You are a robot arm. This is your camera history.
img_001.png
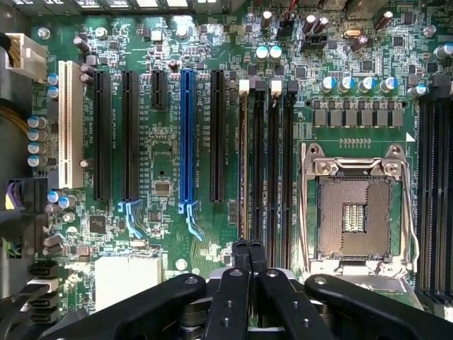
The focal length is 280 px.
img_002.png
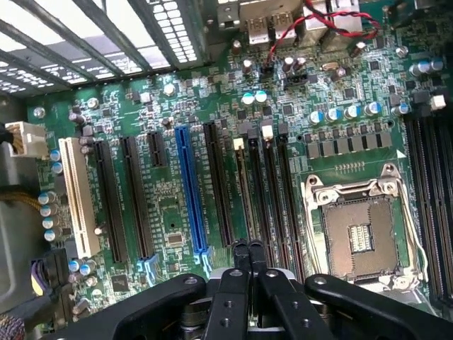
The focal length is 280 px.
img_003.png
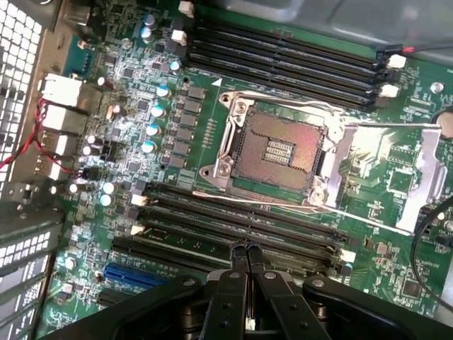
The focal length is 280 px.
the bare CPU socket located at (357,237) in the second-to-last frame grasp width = 4.7 centimeters
